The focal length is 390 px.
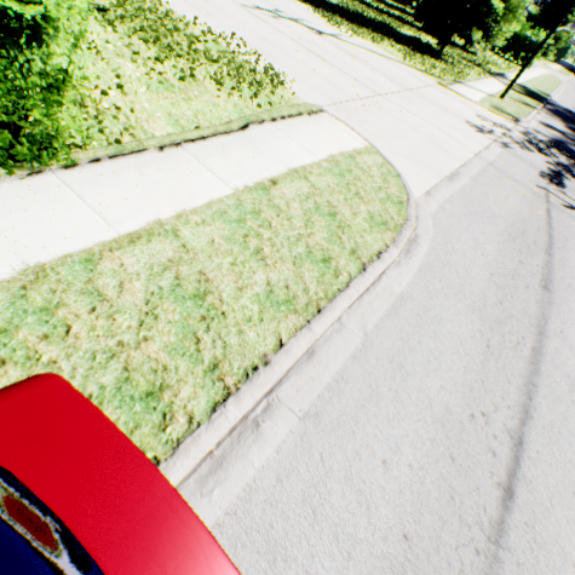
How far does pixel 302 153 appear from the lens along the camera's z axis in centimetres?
658

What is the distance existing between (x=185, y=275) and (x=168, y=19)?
26.9 feet

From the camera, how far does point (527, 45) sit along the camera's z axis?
3439 cm

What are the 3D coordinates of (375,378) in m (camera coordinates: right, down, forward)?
(0.90, 0.92, 4.05)

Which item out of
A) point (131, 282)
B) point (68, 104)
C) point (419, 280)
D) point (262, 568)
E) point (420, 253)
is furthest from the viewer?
point (420, 253)

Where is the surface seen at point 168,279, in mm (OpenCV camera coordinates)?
(-1147, -91, 3704)

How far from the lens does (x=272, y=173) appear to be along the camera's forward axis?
576cm

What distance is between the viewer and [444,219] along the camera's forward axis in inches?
280

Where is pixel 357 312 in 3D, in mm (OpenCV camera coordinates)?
(820, 285, 4606)

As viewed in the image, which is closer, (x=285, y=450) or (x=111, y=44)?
(x=285, y=450)

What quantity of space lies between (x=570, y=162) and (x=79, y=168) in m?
16.9

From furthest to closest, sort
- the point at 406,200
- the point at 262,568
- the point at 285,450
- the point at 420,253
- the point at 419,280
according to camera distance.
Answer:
1. the point at 406,200
2. the point at 420,253
3. the point at 419,280
4. the point at 285,450
5. the point at 262,568

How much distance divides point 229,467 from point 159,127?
481cm

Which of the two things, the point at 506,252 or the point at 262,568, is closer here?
the point at 262,568

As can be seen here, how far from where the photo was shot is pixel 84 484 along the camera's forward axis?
1.52 metres

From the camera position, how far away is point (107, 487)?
1545mm

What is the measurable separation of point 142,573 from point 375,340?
3.37m

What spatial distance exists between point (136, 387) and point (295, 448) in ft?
4.47

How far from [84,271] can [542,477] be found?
4.83 metres

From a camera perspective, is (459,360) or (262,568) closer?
(262,568)

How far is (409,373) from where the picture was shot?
4277 millimetres

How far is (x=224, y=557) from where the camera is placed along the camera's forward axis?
5.20ft

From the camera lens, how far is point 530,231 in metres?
8.32
